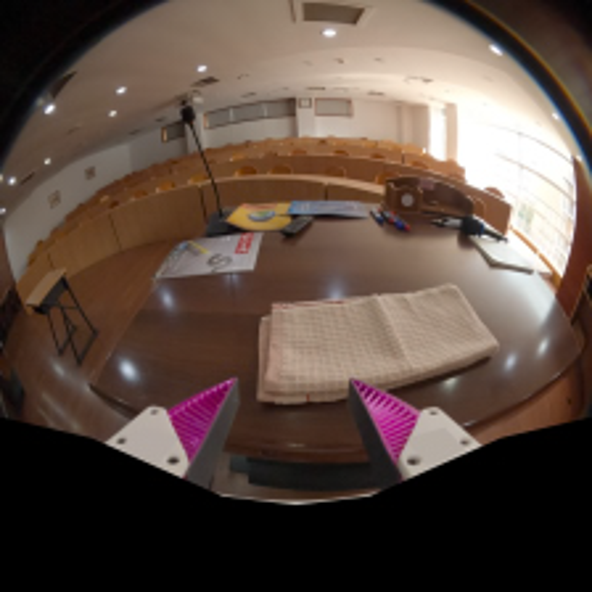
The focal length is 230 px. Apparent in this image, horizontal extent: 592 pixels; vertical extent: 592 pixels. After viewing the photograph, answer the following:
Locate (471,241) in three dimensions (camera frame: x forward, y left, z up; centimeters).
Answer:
(60.1, -59.8, 18.2)

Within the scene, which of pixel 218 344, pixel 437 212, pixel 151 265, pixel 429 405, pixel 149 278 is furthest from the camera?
pixel 151 265

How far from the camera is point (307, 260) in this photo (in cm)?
52.9

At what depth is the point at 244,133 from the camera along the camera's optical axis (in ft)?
19.241

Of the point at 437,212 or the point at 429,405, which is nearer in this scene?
the point at 429,405

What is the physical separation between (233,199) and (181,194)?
83.4 cm

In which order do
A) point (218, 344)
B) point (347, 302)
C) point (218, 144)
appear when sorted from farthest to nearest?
point (218, 144), point (347, 302), point (218, 344)

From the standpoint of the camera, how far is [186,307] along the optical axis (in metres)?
0.422

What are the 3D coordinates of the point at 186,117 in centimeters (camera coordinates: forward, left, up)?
(37.3, 26.2, 42.2)

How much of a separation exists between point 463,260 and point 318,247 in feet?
1.350

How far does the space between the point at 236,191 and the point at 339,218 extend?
220.2 centimetres

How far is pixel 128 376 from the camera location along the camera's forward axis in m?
0.289

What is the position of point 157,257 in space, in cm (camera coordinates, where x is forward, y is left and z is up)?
(265.3, 185.1, 49.9)

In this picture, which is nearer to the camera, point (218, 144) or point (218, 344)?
point (218, 344)

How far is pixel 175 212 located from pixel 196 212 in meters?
0.355

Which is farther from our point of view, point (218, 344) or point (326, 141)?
point (326, 141)

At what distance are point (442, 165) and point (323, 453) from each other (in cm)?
440.6

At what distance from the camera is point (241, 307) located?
41.2 cm

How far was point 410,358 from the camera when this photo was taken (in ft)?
0.905

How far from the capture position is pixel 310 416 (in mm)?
250

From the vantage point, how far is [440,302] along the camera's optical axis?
364mm

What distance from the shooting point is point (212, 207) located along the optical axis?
2742mm

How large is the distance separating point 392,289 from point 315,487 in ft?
3.124
